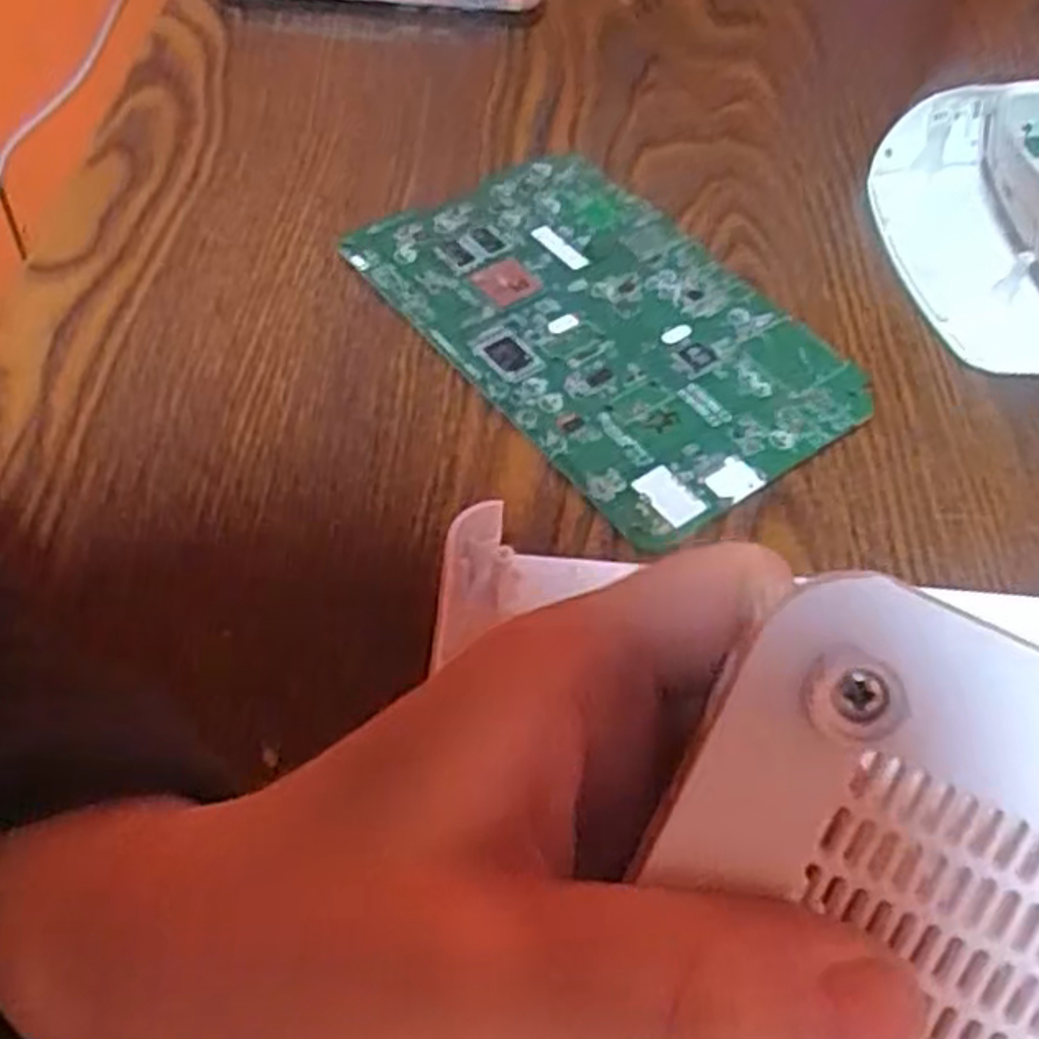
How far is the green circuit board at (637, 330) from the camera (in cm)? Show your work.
Edge pixels: (340, 243), (871, 414)
Real span ≈ 17.7 cm
Span in the image = √((871 - 340)² + (414 - 243)²) = 558 px
Focal length ≈ 1070 px
Distance = focal length · real span / span in the image = 1070 · 17.7 / 558 = 33.9 cm
